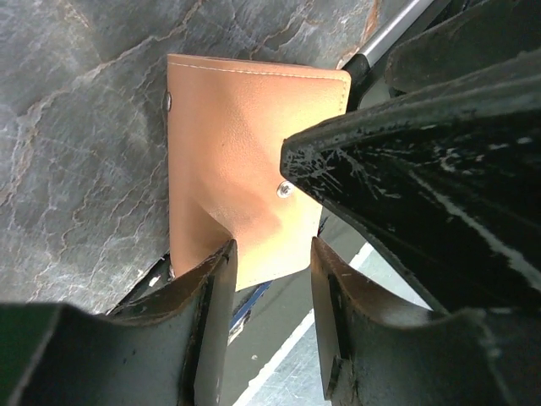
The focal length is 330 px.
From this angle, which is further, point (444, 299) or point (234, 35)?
point (234, 35)

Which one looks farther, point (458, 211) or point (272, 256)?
point (272, 256)

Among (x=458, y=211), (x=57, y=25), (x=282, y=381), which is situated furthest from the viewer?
(x=282, y=381)

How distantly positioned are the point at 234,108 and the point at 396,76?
0.066 meters

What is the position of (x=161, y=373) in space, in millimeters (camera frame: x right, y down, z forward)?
(-22, 32, 62)

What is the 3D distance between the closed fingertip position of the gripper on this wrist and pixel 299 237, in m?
0.025

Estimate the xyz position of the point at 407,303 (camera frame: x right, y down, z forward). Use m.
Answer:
(0.032, 0.024, 0.080)

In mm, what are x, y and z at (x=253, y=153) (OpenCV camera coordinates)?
(-9, -20, 130)

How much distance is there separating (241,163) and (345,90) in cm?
5.5

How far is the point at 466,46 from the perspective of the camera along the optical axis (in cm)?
11.0

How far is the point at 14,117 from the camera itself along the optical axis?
10.2cm

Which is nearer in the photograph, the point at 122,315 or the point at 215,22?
the point at 122,315

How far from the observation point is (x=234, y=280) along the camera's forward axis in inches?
5.46

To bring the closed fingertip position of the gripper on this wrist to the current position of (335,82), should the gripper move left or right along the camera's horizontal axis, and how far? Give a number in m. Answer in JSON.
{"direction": "right", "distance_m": 0.027}

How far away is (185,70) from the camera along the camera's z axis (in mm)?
108

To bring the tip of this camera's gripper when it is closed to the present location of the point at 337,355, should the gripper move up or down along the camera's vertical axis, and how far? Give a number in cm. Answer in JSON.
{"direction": "down", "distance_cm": 1.9}

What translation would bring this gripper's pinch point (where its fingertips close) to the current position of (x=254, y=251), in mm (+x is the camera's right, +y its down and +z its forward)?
(-8, 3, 8)

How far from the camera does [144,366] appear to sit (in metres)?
0.057

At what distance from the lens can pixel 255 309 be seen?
195 mm

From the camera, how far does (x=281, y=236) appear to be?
0.162m

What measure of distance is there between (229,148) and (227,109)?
15mm

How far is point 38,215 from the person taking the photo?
0.378ft

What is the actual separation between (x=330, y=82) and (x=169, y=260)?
10.6 centimetres

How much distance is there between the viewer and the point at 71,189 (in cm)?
11.8

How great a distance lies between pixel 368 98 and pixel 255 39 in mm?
73

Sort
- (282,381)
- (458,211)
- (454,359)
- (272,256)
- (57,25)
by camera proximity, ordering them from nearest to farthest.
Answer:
1. (454,359)
2. (458,211)
3. (57,25)
4. (272,256)
5. (282,381)

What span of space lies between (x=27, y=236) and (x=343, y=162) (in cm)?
11.3
